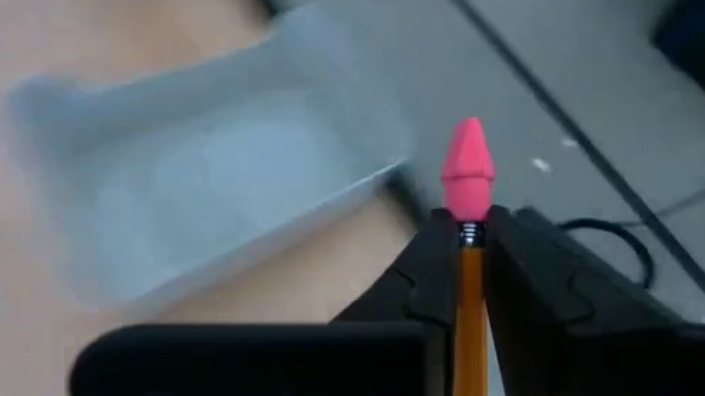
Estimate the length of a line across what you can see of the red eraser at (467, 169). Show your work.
Actual size ≈ 2.3 cm
Edge pixels: (467, 119), (467, 220)
Size in the image = 220 − 119 = 101 px
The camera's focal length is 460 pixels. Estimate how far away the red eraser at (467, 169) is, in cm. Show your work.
Depth = focal length × actual size / size in the image = 460 × 2.3 / 101 = 10.5 cm
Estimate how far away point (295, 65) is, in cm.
36.2
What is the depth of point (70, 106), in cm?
27.0
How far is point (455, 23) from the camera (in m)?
1.808
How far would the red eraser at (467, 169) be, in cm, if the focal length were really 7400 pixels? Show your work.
Depth = focal length × actual size / size in the image = 7400 × 2.3 / 101 = 168.5 cm
